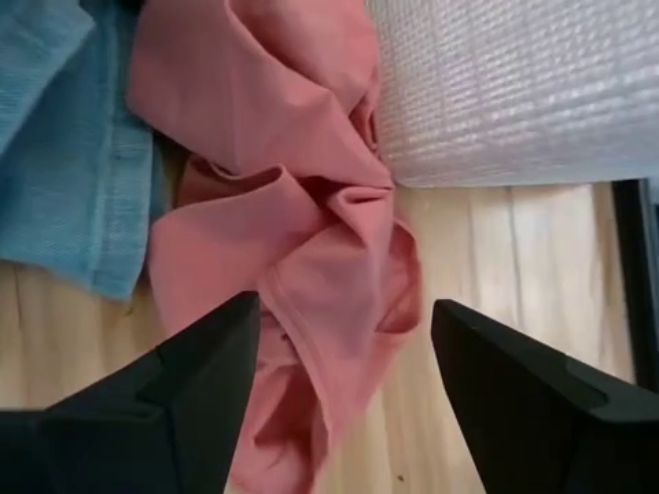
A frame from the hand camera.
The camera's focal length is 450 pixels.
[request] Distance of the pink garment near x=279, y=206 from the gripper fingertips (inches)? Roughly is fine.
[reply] ~2 inches
